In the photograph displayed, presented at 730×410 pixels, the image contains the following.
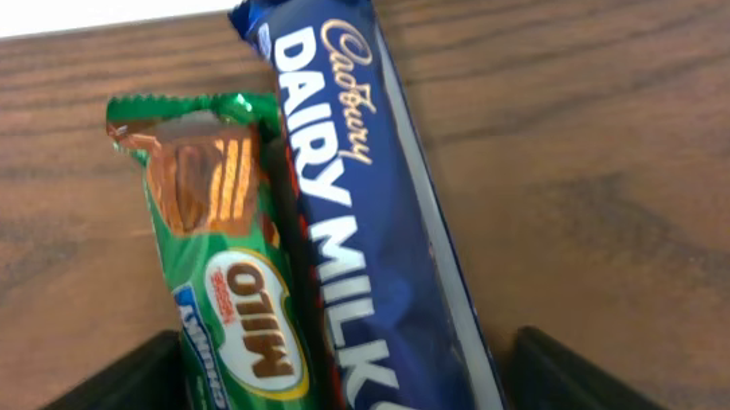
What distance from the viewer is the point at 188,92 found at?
0.117m

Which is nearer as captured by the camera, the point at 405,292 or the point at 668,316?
the point at 405,292

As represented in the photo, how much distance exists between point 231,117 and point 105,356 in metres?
0.063

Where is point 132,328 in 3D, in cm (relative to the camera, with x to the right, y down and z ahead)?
(-5.5, 2.9, 10.0)

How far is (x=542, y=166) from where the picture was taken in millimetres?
113

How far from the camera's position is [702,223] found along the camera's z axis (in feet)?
0.361

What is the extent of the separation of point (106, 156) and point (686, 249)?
147mm

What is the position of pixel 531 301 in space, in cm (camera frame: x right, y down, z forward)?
(3.9, 2.3, 10.4)

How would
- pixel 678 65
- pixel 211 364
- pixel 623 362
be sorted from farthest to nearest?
pixel 678 65 > pixel 623 362 > pixel 211 364

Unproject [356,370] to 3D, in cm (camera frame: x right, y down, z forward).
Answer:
(-0.1, 2.7, 7.2)

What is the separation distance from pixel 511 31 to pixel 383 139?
0.065 metres

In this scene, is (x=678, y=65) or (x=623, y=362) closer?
(x=623, y=362)

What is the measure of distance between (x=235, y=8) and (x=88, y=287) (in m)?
0.076

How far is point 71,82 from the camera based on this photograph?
11.7 cm

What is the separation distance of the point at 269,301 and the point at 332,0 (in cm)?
6.4

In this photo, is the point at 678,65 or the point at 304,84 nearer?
the point at 304,84

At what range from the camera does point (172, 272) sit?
0.260ft

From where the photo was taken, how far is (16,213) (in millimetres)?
106

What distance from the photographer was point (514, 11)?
126 mm

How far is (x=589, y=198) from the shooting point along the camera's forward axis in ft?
0.364

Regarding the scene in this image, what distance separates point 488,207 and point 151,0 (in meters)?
0.112

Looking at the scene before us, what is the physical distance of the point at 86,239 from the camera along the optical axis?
0.105 m

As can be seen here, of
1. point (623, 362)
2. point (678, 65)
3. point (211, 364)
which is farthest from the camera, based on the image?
point (678, 65)
